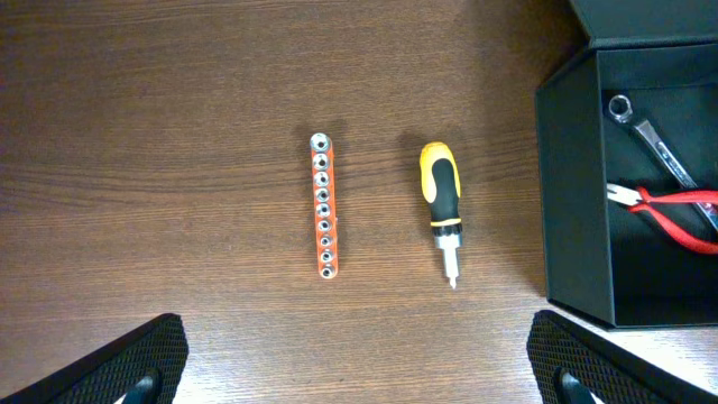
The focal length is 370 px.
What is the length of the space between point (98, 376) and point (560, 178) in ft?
0.984

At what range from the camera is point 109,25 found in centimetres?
33.5

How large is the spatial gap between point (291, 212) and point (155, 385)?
0.238 m

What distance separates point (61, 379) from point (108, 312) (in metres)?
0.321

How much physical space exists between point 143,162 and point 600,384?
1.185 feet

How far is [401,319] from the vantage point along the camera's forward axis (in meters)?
0.310

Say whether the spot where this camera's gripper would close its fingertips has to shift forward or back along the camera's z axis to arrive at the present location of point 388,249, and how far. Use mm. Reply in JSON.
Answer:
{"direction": "forward", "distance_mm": 218}

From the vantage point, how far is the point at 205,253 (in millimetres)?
320

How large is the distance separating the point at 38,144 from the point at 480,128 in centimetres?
40.1

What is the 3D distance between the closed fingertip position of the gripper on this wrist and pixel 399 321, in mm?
227

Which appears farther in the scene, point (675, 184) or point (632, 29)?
point (675, 184)

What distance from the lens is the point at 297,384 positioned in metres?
0.311

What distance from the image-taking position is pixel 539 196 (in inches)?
12.17

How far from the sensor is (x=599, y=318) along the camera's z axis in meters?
0.236

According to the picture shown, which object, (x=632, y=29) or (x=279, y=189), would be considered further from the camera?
(x=279, y=189)

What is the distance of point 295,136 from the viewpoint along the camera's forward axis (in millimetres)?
321

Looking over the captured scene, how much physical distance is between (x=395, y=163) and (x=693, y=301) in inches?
9.99

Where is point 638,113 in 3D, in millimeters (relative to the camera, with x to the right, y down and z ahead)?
(237, -76, 306)

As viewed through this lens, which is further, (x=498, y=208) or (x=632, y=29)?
(x=498, y=208)

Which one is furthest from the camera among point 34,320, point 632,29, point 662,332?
point 34,320

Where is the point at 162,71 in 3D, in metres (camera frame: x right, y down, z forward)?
(-0.181, -0.121, 0.330)

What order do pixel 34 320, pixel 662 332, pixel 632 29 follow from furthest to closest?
pixel 34 320 > pixel 662 332 > pixel 632 29

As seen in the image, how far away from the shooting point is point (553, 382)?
0.085 meters

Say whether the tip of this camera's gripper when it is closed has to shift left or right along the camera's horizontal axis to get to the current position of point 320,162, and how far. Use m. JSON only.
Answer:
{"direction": "left", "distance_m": 0.032}

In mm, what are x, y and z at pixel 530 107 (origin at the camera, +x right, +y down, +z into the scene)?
(147, -83, 313)

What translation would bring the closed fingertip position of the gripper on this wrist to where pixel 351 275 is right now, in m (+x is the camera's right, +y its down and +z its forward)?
(-0.006, 0.028, 0.218)

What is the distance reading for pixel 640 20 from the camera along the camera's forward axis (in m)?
0.237
